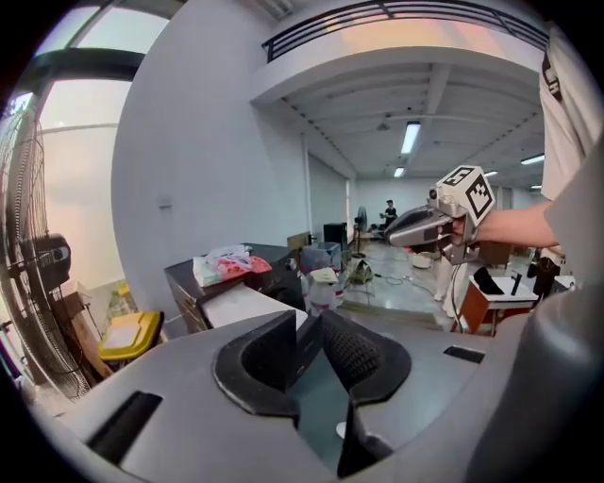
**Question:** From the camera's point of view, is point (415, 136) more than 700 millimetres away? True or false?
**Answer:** true

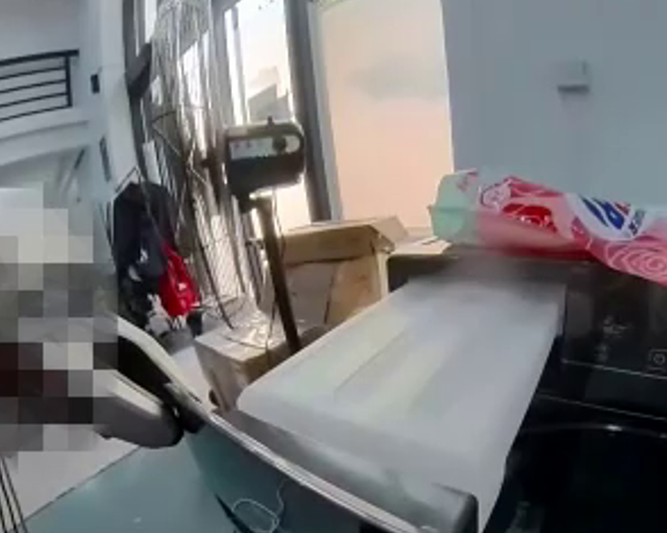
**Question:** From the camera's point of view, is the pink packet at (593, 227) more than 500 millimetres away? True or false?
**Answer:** false

